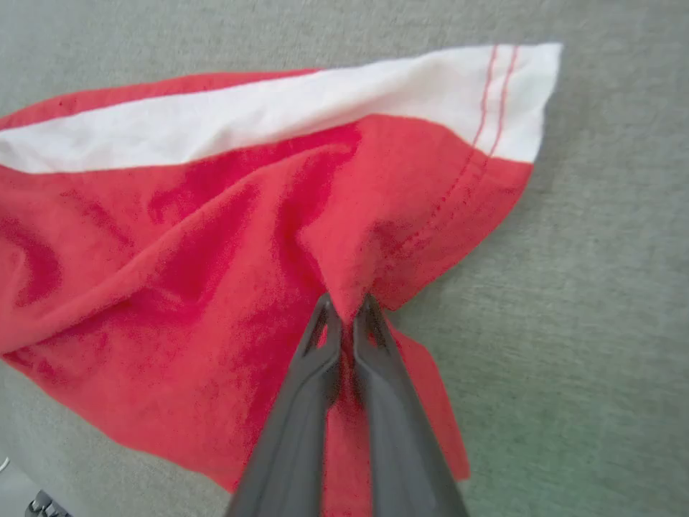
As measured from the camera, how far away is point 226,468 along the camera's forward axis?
0.418 feet

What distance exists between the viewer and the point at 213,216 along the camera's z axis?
0.436ft

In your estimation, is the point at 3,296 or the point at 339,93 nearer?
the point at 339,93

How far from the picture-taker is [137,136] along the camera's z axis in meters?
0.16

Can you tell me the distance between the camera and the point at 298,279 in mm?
126

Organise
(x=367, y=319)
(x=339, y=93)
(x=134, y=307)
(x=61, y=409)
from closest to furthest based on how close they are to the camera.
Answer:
(x=367, y=319) → (x=339, y=93) → (x=134, y=307) → (x=61, y=409)

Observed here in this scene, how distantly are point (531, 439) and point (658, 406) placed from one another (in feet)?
0.11

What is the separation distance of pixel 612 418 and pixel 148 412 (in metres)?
0.16

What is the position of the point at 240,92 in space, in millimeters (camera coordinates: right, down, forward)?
(-42, -66, 141)

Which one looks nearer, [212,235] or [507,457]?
[507,457]

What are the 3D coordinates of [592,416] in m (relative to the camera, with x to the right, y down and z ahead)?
(0.070, 0.045, 0.097)

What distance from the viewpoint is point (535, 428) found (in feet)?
0.33

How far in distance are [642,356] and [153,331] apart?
0.17 m

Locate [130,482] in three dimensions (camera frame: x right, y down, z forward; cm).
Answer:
(-9.9, 10.4, 16.2)

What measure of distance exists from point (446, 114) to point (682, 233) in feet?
0.25

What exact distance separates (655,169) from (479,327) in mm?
69

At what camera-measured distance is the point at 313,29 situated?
0.487 feet

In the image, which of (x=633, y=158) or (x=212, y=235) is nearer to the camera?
(x=633, y=158)

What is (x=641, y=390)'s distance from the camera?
3.69 inches

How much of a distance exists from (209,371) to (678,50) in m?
0.19

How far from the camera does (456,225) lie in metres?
0.11

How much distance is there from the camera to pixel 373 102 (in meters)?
0.12

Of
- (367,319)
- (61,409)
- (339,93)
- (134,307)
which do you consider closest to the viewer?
(367,319)
